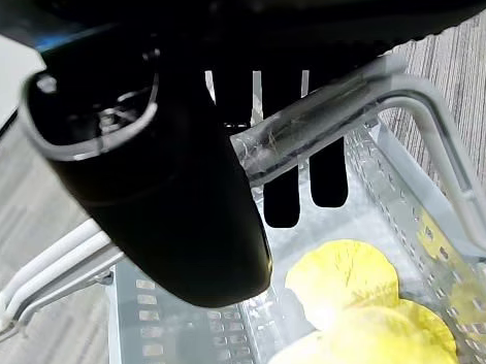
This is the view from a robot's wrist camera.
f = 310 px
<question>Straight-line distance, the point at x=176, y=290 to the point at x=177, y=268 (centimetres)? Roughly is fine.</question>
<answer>Around 1 centimeter</answer>
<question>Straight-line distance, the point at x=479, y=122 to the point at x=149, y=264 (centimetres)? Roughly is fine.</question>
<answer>Around 77 centimeters</answer>
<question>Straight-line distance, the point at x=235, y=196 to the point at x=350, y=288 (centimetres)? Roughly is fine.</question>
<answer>Around 27 centimeters</answer>
